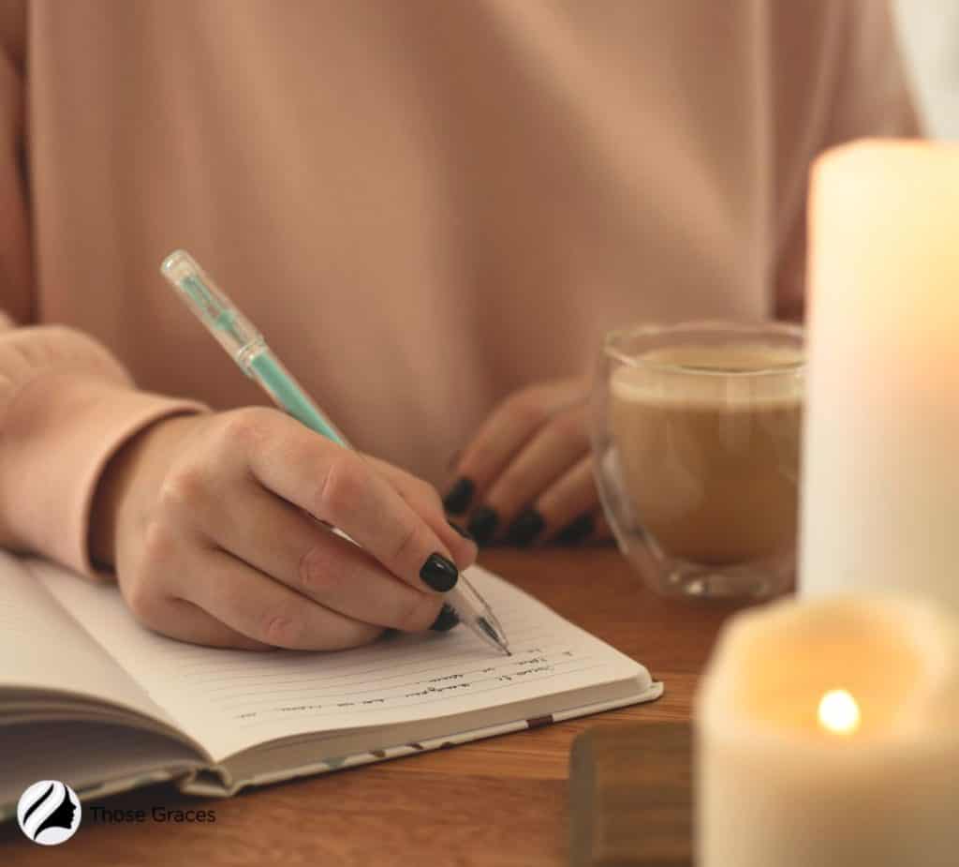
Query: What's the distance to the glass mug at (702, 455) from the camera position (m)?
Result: 0.553 m
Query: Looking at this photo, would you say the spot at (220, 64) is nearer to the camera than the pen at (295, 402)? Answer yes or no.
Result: no
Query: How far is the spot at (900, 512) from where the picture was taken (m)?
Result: 0.385 m
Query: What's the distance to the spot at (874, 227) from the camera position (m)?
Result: 0.384 m
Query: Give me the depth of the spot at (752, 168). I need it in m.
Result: 0.785 m
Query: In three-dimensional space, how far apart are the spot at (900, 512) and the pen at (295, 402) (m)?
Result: 0.213 m
